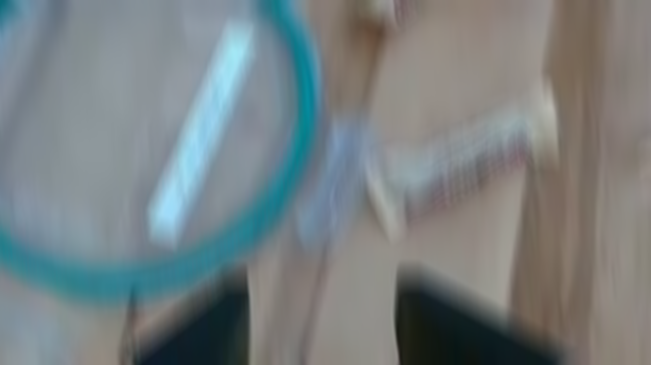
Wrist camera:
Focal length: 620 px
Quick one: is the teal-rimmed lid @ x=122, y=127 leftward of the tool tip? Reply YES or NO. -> YES
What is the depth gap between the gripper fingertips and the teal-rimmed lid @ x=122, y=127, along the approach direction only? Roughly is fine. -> It's 18 centimetres.
